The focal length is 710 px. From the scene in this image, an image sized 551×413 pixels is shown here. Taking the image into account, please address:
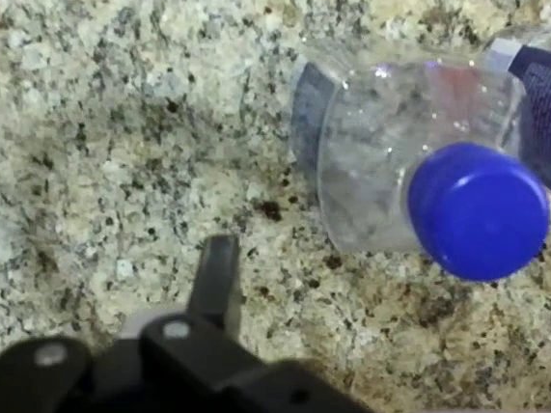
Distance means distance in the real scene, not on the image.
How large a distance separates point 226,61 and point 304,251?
100mm

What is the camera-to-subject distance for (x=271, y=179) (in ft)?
1.112

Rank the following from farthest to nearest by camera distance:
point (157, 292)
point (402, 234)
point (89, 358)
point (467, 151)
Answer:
point (157, 292) → point (402, 234) → point (467, 151) → point (89, 358)

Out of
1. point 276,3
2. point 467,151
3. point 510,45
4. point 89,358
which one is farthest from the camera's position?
point 276,3

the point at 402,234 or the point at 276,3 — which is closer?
the point at 402,234

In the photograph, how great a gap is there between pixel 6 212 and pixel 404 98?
0.219 m

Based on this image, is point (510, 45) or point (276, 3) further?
point (276, 3)

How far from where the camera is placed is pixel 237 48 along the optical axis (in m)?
0.320

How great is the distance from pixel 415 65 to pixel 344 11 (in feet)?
0.427

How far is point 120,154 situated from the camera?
1.086 ft

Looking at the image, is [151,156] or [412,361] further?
[412,361]

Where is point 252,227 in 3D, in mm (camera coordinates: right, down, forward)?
(-11, 10, 345)

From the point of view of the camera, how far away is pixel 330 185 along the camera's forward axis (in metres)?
0.205

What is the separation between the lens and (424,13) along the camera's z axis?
0.320 m

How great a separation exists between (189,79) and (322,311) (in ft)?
0.438

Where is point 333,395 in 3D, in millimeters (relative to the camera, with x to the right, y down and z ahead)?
(8, 25, 92)

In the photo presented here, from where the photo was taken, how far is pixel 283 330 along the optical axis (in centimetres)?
36.3

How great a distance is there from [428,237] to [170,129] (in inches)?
7.50

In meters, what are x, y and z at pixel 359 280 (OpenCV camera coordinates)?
(0.043, 0.037, 0.357)

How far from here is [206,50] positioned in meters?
0.319

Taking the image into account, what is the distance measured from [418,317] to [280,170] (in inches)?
4.24

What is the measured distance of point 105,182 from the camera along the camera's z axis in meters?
0.335

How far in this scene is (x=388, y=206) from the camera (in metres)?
0.192
